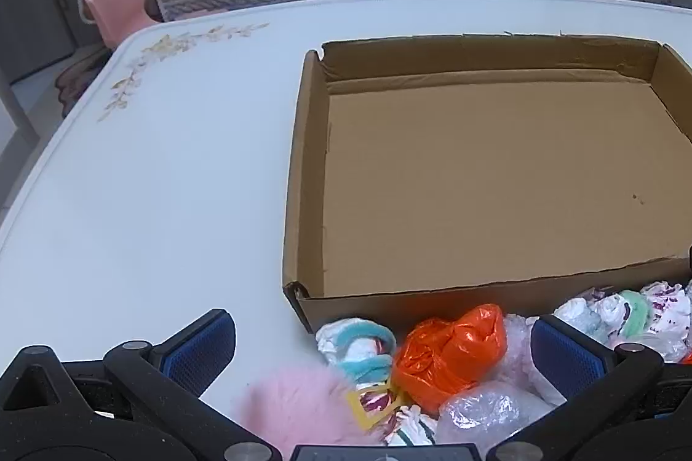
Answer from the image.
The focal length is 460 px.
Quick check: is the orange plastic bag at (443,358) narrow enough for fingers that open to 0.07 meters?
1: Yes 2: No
1
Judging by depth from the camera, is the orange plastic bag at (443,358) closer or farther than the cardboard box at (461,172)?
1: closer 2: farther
1
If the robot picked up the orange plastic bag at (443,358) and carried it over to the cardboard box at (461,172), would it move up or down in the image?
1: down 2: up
2
